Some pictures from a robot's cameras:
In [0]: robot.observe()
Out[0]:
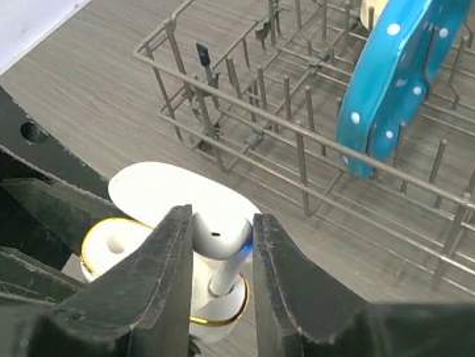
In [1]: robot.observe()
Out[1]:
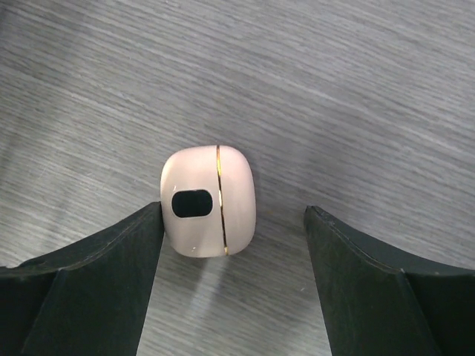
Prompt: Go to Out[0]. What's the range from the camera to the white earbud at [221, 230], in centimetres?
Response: 15.0

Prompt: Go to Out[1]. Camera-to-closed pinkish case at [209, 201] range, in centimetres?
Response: 13.5

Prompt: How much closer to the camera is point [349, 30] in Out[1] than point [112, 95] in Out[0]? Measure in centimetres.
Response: 43.8

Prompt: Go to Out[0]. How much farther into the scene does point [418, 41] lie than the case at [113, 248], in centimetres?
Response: 25.6

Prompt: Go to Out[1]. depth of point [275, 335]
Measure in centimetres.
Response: 15.3

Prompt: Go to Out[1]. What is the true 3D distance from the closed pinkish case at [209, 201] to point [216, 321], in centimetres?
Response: 6.9

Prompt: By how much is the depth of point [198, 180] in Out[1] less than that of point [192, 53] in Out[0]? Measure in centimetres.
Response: 47.7

